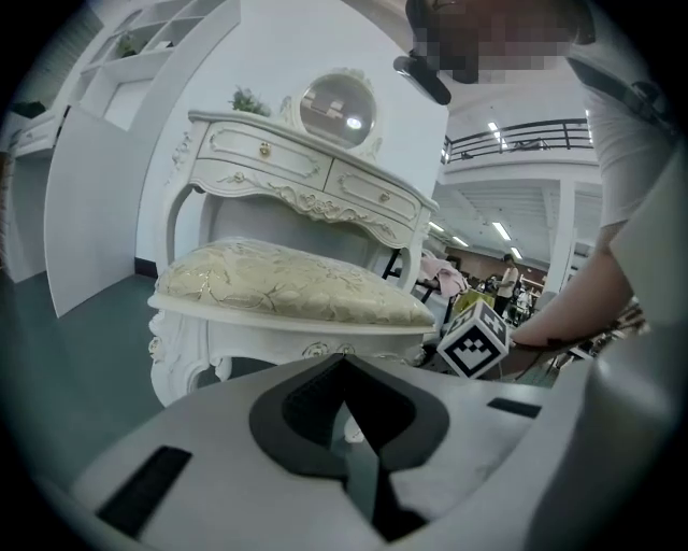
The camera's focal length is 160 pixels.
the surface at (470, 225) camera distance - 403.2 cm
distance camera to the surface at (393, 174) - 50.1 cm
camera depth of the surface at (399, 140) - 87.2 cm
